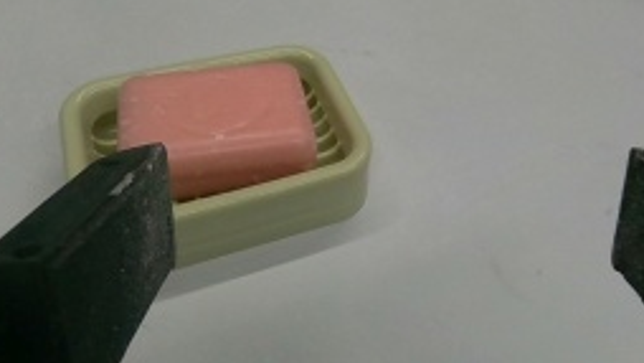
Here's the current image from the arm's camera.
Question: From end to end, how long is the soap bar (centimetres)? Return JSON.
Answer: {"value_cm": 7.4}

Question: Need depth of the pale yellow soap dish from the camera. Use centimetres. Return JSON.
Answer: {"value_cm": 21.5}

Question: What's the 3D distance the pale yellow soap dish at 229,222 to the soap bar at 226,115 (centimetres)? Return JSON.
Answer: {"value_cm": 4.2}

